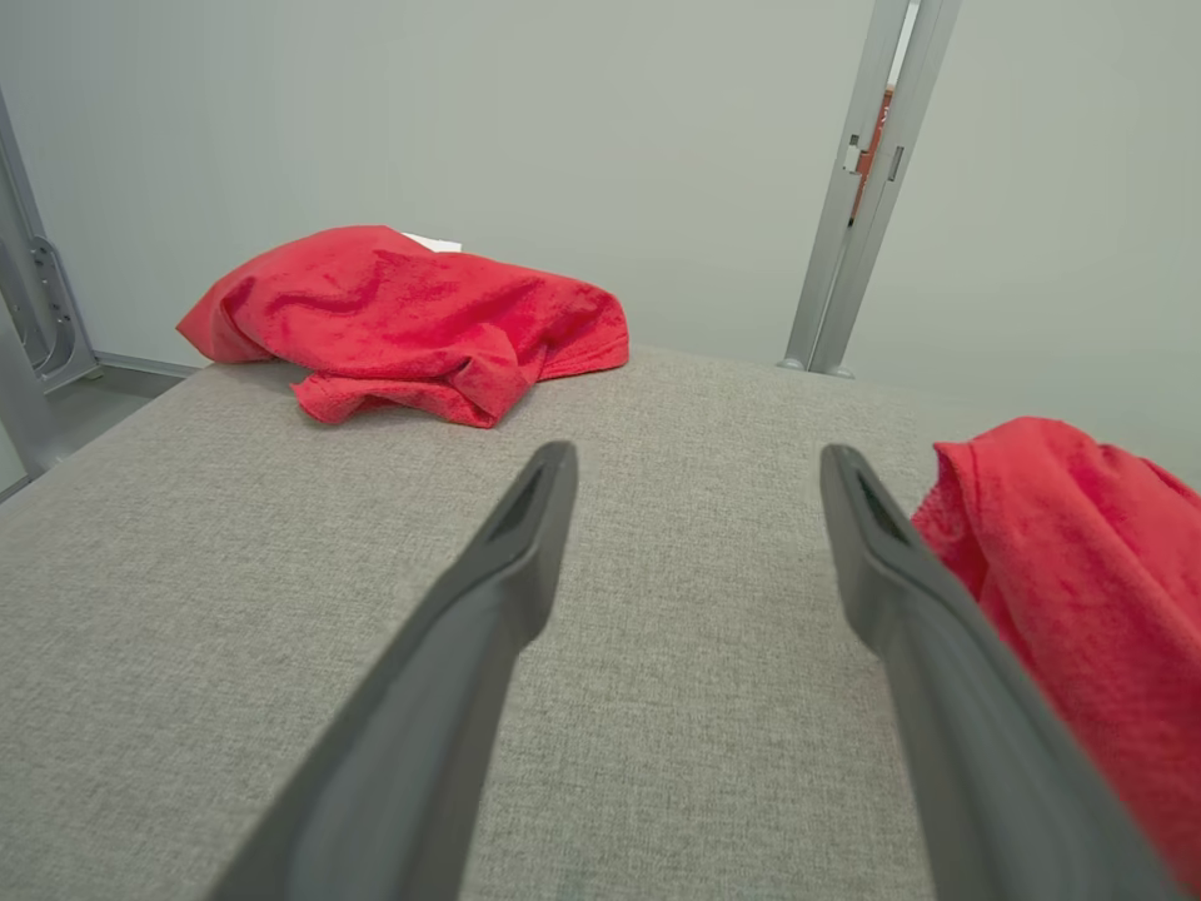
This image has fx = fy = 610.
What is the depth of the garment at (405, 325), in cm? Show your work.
Actual size ≈ 27.8 cm
Edge pixels: (184, 318), (627, 332)
Size in pixels = √((627 − 184)² + (332 − 318)²) = 443 px
Distance = focal length × actual size / size in pixels = 610 × 27.8 / 443 = 38.3 cm
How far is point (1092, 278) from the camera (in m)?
0.695
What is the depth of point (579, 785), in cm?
18.2
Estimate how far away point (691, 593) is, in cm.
24.6
